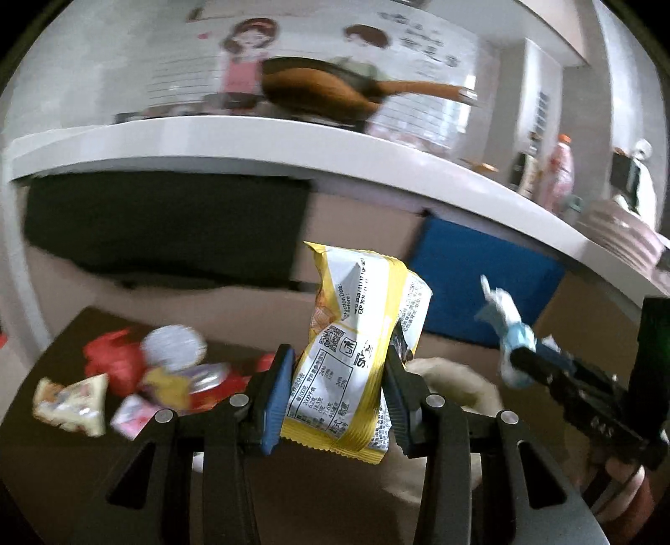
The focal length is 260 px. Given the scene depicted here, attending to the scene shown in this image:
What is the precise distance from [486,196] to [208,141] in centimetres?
35.7

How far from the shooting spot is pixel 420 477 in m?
0.249

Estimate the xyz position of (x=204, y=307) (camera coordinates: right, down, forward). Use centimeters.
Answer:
(-21.0, 3.9, 37.4)

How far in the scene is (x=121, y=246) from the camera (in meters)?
0.283

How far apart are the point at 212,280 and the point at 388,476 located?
365mm

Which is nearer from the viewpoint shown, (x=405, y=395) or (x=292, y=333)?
(x=405, y=395)

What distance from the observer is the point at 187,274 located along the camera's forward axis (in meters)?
0.329

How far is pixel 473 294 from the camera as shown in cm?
38.0

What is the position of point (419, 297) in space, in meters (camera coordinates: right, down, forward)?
(0.039, 0.007, 0.115)

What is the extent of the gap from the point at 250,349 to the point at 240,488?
393mm

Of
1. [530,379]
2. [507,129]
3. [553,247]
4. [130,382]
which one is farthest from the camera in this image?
[507,129]

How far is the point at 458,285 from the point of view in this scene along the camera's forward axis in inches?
14.50

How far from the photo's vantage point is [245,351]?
402 mm

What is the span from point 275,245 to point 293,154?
0.382 feet

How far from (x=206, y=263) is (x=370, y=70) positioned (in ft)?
2.654

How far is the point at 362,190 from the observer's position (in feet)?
1.028

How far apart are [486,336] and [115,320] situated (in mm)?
716

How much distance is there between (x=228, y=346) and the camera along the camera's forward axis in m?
0.401

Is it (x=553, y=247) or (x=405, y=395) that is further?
(x=553, y=247)

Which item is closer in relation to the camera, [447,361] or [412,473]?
[412,473]

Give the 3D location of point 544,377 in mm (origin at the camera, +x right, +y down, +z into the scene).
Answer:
(141, 63, 122)

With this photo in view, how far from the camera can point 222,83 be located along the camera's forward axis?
2.037ft

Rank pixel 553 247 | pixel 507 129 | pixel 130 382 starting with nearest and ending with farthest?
pixel 130 382 < pixel 553 247 < pixel 507 129
